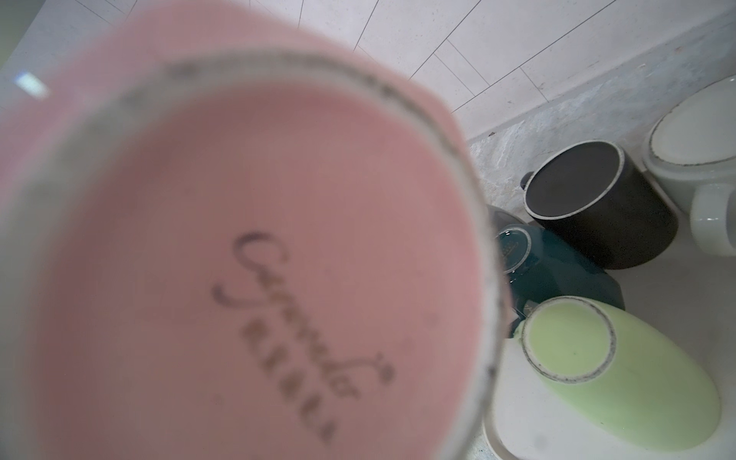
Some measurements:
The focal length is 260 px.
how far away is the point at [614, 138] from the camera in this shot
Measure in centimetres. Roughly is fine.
32 cm
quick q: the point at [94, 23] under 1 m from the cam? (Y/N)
Y
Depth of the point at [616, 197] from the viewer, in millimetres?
204 mm
